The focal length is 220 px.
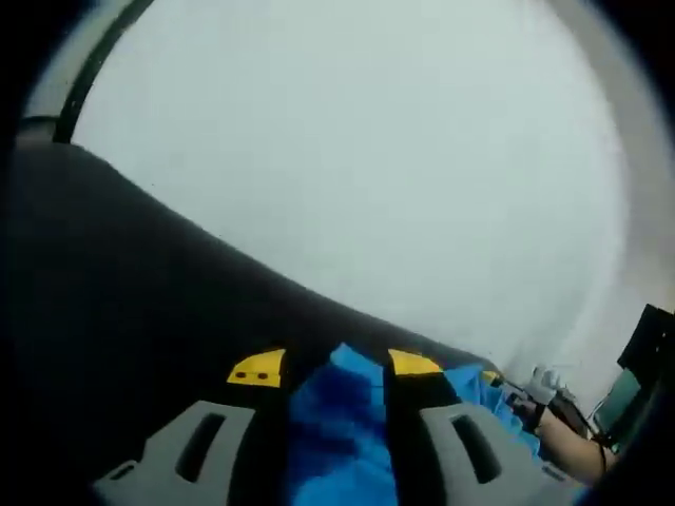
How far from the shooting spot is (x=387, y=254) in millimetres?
326

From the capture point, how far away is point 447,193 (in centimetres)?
30.5

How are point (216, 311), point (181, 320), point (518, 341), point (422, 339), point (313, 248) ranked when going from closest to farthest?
1. point (181, 320)
2. point (216, 311)
3. point (313, 248)
4. point (422, 339)
5. point (518, 341)

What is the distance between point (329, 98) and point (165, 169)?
9.97 inches

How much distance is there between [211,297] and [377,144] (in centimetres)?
26.4

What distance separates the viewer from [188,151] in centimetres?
23.0

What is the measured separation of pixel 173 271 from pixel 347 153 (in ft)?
0.80

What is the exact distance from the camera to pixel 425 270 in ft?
1.14

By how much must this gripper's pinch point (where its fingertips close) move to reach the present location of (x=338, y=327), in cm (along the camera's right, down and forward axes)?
(-0.3, 4.5, 15.3)

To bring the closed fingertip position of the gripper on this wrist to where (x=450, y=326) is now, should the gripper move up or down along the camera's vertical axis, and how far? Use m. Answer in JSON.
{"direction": "down", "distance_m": 0.102}

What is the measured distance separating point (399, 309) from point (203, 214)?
345 millimetres

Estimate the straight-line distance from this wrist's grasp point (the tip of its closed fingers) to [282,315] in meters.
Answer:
0.12

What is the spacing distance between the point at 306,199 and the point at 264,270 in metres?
0.11

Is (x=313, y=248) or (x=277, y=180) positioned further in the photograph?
(x=313, y=248)

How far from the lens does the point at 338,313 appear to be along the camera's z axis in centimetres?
30.6

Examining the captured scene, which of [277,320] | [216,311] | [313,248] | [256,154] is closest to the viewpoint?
[216,311]

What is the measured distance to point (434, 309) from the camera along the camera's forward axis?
0.38 meters

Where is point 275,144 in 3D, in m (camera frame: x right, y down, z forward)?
(-0.084, -0.137, 0.251)

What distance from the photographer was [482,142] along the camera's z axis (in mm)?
283

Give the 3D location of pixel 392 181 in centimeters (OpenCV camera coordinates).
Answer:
(6.9, -9.7, 28.8)

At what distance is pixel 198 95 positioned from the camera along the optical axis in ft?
0.67

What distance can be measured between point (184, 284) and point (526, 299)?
69.9 centimetres

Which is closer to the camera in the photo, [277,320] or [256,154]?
[277,320]

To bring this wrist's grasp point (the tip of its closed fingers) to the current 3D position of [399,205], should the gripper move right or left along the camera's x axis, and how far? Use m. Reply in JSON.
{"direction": "right", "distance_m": 0.082}

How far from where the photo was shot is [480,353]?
483 mm

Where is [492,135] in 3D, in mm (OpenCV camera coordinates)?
(256, -202, 279)

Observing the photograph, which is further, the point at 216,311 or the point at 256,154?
the point at 256,154
